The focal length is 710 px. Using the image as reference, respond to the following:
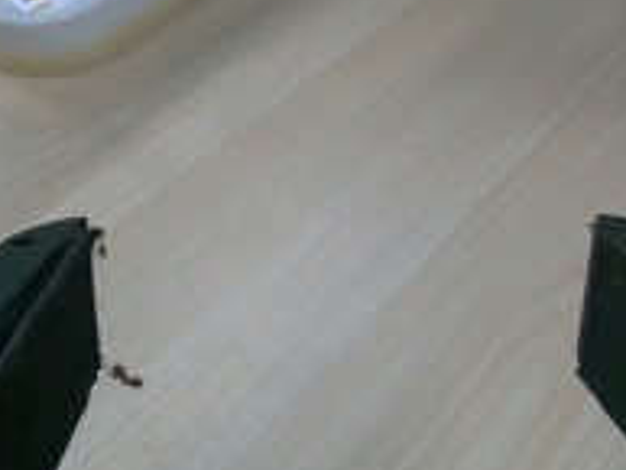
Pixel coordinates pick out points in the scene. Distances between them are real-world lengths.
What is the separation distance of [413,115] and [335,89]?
1.22 inches

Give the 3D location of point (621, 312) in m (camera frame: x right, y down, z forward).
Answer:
(0.039, 0.010, 0.091)

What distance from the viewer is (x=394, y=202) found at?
237 millimetres

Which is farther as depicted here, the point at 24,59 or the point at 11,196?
the point at 24,59

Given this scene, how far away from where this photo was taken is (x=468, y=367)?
8.02 inches

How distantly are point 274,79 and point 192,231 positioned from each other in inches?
3.04

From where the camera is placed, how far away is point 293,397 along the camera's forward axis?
0.193 meters

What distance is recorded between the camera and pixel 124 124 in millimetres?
246

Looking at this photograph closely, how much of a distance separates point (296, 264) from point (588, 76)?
0.151 meters

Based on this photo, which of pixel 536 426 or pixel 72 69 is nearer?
pixel 536 426

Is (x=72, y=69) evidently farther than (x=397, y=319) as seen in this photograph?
Yes

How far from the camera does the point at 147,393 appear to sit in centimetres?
19.0

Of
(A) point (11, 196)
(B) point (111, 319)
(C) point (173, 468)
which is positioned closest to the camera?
(C) point (173, 468)

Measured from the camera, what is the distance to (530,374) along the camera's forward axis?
20.4 centimetres

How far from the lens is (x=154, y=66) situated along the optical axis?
0.869ft

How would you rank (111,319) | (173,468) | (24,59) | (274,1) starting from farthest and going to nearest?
(274,1)
(24,59)
(111,319)
(173,468)

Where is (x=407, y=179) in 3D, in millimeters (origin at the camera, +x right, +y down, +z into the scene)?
(32, -19, 243)

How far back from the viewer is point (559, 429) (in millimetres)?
195

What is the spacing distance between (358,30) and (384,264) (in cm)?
11.4

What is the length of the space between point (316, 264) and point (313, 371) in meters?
0.036

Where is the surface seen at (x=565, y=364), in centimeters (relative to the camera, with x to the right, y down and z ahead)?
(7.3, 3.7, 20.7)

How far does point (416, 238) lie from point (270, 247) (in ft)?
0.155

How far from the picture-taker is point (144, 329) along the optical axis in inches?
7.90
